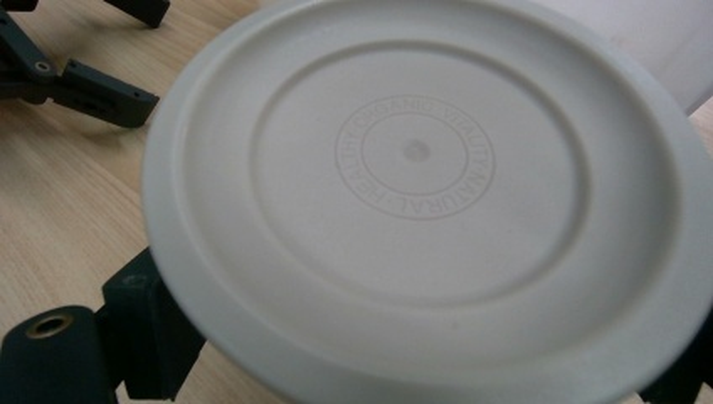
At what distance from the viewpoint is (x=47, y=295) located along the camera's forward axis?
5.89 inches

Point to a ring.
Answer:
(416, 160)

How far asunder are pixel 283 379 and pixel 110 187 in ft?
0.56

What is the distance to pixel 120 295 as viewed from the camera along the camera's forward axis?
0.06 metres

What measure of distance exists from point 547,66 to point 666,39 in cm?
17.1

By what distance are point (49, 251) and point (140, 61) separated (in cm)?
13.2

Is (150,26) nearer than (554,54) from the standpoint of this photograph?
No

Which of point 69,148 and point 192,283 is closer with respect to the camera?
point 192,283

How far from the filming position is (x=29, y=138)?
0.638 ft

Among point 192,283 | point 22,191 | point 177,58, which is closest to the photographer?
point 192,283

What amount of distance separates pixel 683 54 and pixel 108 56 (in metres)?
0.34

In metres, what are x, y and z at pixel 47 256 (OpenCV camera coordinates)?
(-0.135, 0.024, 0.159)

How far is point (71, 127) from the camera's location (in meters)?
0.20

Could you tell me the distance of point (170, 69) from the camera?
0.23m

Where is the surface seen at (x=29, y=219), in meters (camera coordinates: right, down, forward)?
(-0.151, 0.008, 0.168)

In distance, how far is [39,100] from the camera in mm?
164

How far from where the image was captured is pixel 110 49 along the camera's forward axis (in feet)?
0.78

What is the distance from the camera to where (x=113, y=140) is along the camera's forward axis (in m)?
0.20
